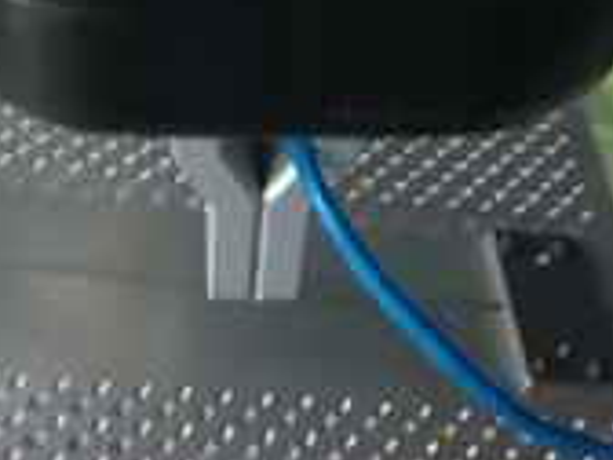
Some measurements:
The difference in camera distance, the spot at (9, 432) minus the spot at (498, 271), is -13 cm.
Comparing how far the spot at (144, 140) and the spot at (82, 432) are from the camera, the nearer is the spot at (82, 432).
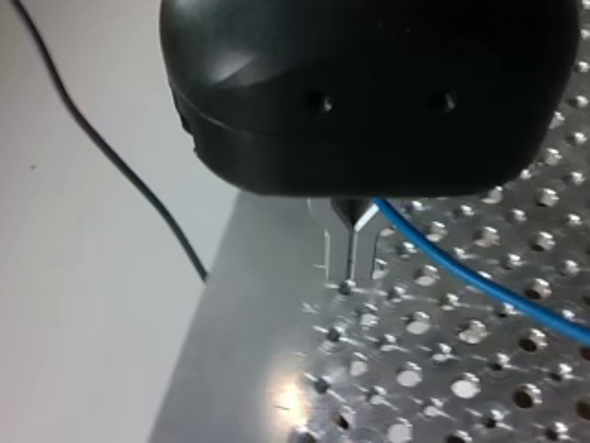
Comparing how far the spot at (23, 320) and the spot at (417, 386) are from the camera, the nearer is the spot at (417, 386).
